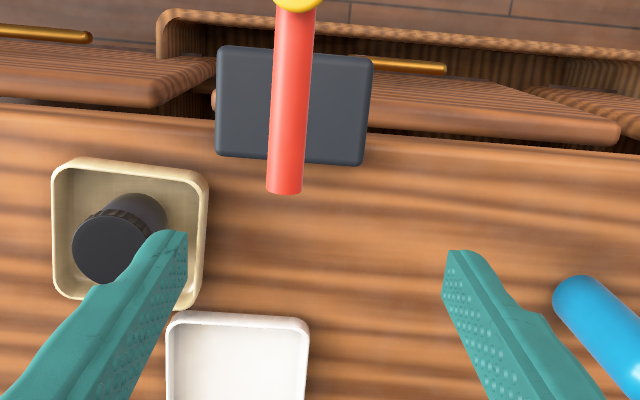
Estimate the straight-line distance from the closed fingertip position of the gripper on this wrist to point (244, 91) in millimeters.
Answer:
329

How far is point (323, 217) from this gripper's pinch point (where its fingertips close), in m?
0.37

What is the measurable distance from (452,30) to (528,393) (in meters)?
1.23

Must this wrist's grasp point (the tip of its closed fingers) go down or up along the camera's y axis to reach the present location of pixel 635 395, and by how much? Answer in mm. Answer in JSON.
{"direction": "down", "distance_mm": 140}

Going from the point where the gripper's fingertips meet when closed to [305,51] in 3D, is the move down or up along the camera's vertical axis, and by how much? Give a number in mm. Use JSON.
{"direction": "up", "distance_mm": 117}

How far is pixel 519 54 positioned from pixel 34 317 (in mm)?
1115

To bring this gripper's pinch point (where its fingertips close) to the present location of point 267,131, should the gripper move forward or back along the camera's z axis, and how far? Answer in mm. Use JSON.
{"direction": "forward", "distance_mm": 312}

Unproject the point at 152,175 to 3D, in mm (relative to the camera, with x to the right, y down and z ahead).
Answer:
(-153, -22, 483)

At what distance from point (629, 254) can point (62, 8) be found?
47.90 inches

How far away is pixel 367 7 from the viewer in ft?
3.96

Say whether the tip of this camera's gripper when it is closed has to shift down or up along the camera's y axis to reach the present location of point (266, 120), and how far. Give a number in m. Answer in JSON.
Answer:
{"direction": "up", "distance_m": 0.092}

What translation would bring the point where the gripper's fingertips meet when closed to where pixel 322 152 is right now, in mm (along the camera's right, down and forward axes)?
(3, -64, 319)

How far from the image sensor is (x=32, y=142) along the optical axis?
1.659 feet

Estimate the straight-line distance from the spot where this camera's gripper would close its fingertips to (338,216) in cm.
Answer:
37.0

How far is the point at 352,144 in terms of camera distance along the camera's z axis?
0.48 m

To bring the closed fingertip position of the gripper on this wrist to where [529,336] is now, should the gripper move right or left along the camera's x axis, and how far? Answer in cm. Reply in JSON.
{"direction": "right", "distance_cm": 4.8}

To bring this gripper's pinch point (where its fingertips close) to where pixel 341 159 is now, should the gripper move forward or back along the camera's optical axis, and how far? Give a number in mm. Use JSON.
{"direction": "forward", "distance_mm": 321}

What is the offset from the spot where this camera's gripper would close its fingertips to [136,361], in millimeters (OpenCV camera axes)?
(-40, 16, -49)

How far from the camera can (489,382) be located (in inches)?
4.81

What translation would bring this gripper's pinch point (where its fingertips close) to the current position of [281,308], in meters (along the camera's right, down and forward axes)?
(-0.041, 0.097, 0.401)
